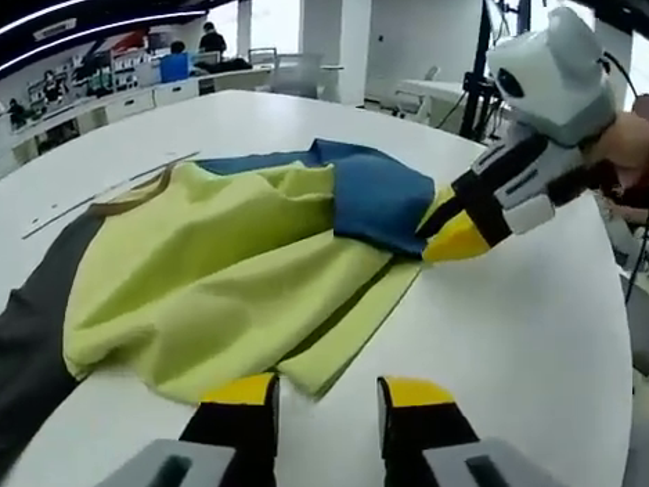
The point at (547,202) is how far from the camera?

12.9 cm.

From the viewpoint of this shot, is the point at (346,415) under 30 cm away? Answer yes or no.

Yes.

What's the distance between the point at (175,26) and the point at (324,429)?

716.0 cm.

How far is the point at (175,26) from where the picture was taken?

437.2 cm.

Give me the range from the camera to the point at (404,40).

391.1 cm.

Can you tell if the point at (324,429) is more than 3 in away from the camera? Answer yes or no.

Yes.

